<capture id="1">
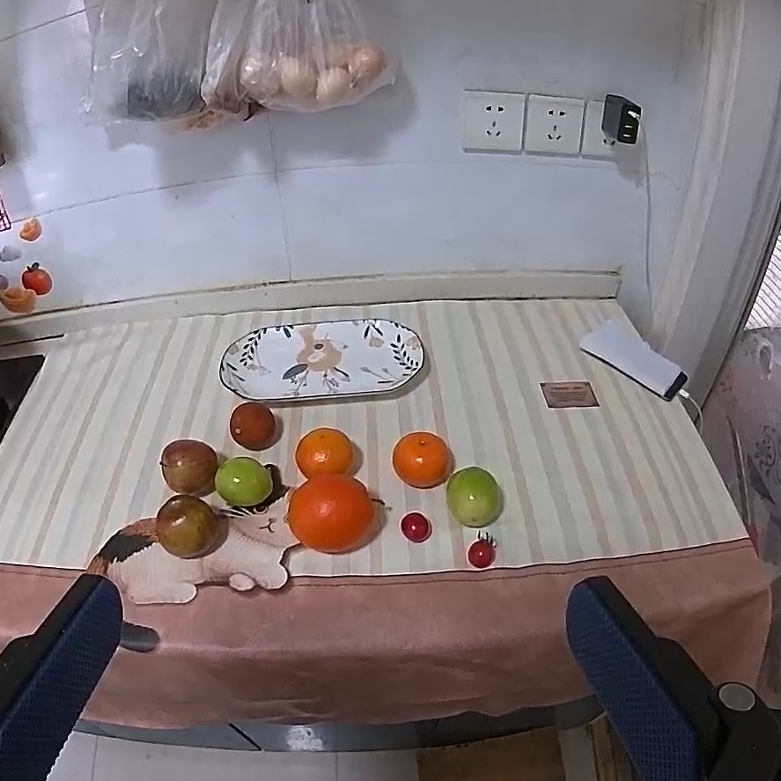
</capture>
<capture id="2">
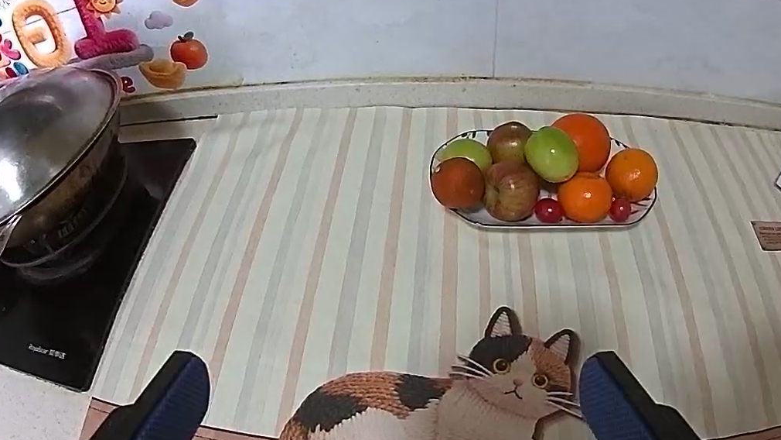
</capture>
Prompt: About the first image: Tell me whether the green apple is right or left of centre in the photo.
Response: Left

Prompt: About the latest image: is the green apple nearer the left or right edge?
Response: Right

